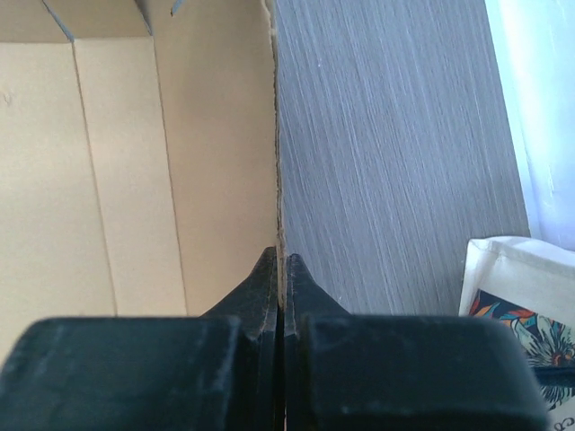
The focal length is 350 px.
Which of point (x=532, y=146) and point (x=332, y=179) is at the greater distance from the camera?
point (x=532, y=146)
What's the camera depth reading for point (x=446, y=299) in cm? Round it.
40
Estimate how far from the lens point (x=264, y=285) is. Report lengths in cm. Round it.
10
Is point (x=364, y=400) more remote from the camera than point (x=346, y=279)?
Nope.
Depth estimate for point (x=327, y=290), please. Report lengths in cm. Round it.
36
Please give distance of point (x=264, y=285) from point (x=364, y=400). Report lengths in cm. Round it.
7
